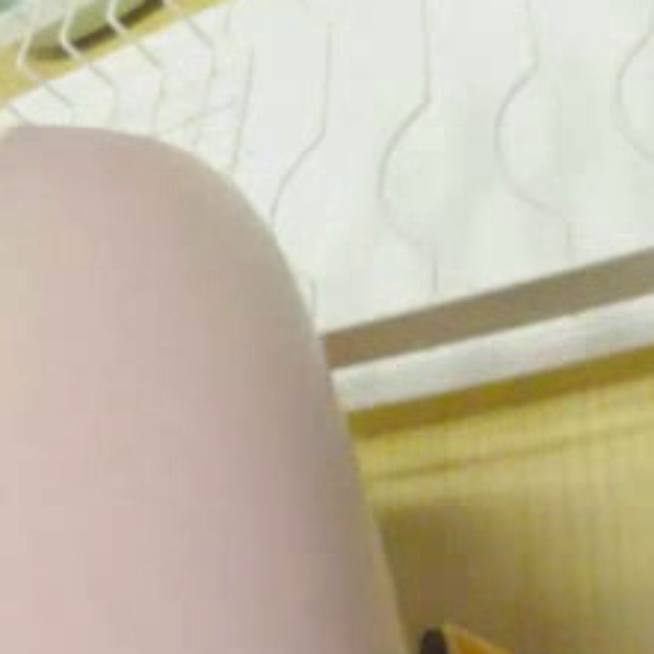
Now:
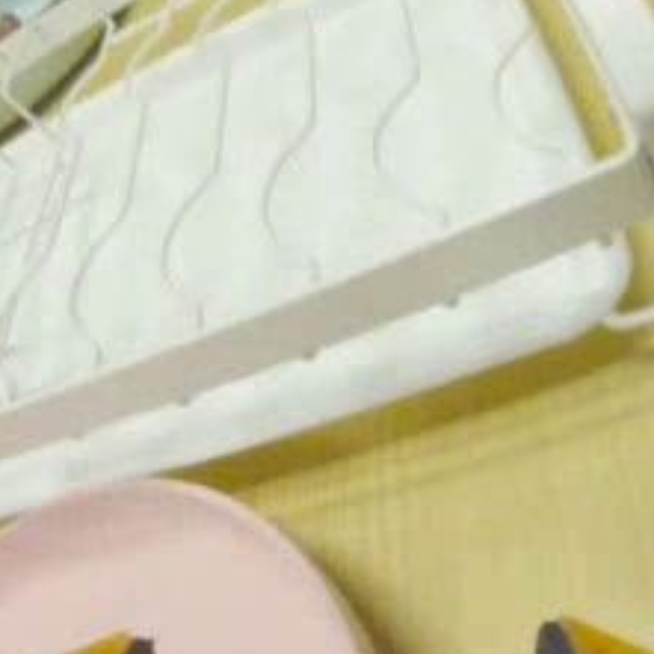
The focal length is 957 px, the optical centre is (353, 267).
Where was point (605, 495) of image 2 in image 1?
out of view
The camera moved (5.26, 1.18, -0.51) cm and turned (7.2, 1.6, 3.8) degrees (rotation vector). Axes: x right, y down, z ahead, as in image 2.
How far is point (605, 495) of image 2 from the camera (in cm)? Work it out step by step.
In image 1: out of view, so can't triangulate
Estimated depth ~ 20.6 cm
